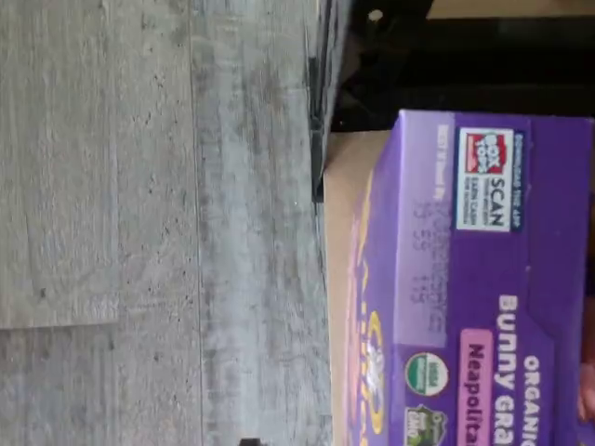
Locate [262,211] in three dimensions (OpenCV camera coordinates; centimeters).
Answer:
(-3.1, -1.6, 41.1)

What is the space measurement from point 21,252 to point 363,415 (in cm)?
31.5

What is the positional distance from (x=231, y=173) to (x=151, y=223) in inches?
2.69

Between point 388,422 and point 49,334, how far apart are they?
331 millimetres

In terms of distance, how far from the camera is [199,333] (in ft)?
1.313

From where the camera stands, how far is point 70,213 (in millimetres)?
407

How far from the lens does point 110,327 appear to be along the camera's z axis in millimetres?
399

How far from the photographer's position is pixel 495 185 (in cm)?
13.3

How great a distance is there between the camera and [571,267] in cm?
13.2

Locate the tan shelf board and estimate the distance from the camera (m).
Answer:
(339, 232), 0.334 m

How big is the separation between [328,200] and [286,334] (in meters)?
0.116

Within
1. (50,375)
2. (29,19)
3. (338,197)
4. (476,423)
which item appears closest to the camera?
(476,423)

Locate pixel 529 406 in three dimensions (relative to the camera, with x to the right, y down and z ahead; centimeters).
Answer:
(5.1, 3.9, 12.8)

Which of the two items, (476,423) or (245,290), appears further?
(245,290)

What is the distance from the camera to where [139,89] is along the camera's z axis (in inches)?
16.43

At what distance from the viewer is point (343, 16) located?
15.1 cm

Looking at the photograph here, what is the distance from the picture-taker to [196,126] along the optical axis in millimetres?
416

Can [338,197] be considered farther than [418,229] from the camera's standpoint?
Yes
